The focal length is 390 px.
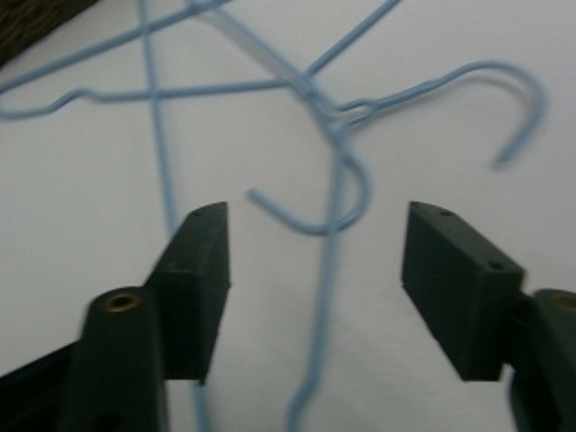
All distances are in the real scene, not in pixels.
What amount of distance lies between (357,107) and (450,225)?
0.484ft

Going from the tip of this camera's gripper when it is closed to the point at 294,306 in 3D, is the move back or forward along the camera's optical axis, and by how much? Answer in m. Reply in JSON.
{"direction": "forward", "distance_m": 0.066}

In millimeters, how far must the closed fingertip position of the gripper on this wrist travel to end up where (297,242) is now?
80

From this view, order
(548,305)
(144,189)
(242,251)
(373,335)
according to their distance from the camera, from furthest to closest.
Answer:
(144,189) → (242,251) → (373,335) → (548,305)

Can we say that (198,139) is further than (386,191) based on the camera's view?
Yes

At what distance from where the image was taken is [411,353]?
0.535 ft

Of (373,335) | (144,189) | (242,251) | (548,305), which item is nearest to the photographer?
(548,305)

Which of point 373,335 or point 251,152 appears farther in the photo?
point 251,152

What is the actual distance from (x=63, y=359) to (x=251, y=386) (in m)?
0.119

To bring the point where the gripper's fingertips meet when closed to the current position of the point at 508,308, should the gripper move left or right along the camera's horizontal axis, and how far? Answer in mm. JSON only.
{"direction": "right", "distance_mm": 34}

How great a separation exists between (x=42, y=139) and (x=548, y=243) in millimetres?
290

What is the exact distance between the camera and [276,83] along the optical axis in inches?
9.34

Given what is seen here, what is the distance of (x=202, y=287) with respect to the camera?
0.234 ft

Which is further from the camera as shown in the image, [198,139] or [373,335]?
[198,139]

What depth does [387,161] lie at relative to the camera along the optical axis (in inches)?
8.03

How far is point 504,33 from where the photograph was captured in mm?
229

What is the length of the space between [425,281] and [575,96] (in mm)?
182

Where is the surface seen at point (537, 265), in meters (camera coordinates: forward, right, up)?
(0.171, 0.108, -0.022)

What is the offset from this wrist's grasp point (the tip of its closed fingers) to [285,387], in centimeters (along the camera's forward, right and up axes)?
(5.2, -0.8, -6.6)

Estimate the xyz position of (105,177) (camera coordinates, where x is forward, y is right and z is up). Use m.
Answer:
(0.227, -0.107, 0.023)

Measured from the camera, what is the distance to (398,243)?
184 mm

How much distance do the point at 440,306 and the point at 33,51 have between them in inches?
13.07

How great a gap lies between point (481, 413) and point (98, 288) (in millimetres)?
182

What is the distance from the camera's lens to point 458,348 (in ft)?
0.254

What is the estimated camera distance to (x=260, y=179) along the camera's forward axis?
21.1 centimetres

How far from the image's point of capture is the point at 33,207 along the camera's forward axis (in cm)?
22.5

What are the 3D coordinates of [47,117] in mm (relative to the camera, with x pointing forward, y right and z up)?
(255, -159, 65)
